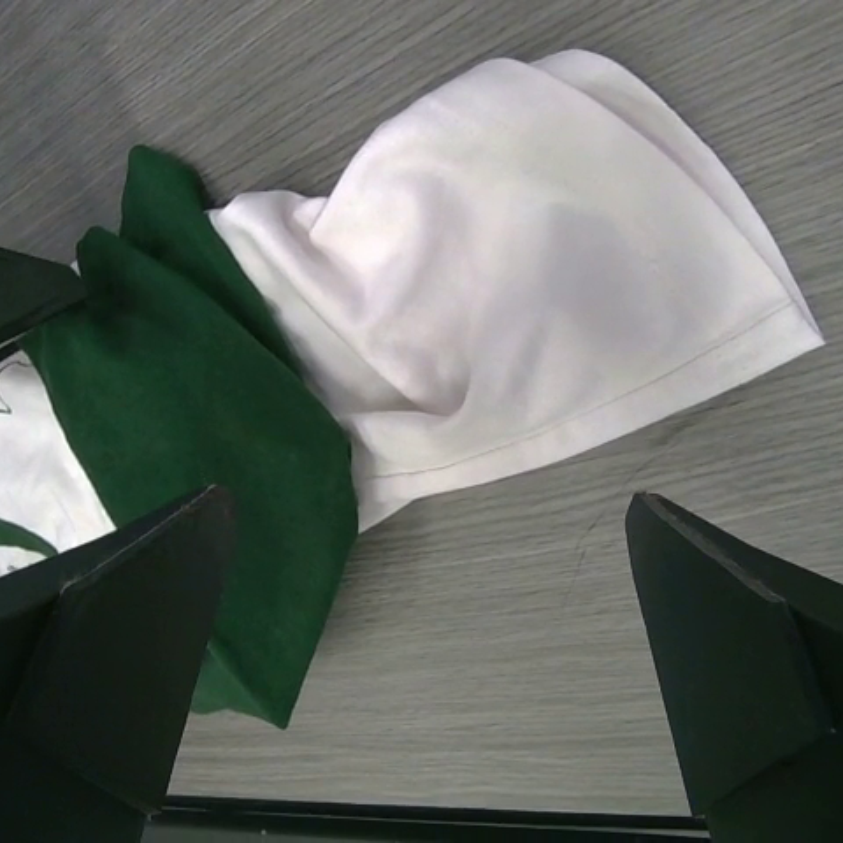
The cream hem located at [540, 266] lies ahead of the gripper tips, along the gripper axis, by 100mm.
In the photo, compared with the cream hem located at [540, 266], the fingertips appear lower.
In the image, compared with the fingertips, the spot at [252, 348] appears higher.
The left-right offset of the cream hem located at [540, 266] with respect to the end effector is 35mm right.
